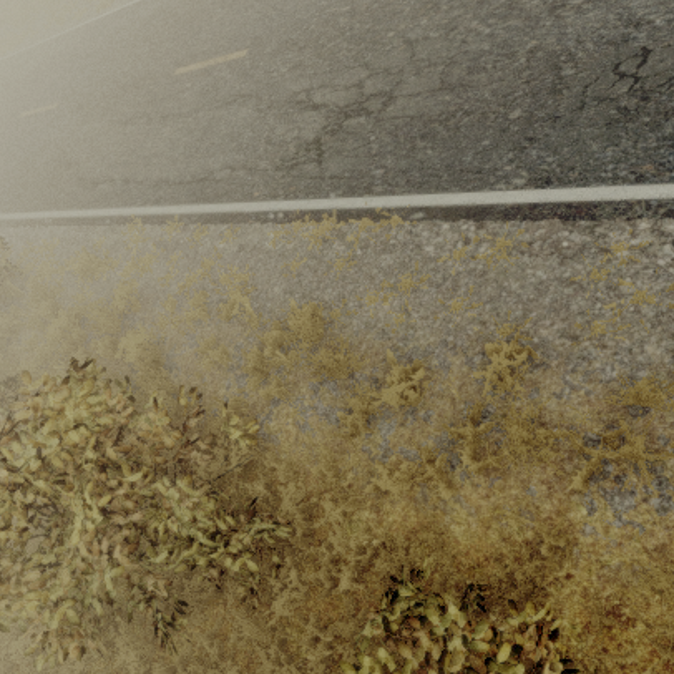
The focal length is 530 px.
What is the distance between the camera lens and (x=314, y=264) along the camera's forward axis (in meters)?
8.20

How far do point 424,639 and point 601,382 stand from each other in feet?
11.2

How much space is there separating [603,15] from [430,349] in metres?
4.70

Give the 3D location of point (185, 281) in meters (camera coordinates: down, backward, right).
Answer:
(-0.96, -9.53, -2.76)

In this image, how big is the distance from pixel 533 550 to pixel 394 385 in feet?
7.11

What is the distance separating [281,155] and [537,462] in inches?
263

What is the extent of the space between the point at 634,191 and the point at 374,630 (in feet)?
17.4

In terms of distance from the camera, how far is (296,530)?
20.9 feet

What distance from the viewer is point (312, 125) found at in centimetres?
934

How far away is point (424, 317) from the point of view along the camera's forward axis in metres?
6.88

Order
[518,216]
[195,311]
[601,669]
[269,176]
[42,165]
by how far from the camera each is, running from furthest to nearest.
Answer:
[42,165] → [269,176] → [195,311] → [518,216] → [601,669]

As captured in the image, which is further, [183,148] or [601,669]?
[183,148]

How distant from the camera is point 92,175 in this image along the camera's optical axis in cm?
1264

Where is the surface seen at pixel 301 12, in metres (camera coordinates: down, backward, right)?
(-6.17, -11.04, -0.75)

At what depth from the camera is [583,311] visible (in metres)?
6.01

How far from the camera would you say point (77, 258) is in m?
11.6

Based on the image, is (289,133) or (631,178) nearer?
(631,178)

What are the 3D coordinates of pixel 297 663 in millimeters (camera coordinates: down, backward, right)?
(3636, -5511, -435)

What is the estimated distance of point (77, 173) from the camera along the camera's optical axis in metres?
13.1

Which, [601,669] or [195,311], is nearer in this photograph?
[601,669]

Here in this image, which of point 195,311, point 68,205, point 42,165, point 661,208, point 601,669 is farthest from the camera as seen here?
point 42,165

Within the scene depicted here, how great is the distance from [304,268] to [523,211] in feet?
10.3

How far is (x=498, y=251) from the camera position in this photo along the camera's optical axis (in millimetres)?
6834
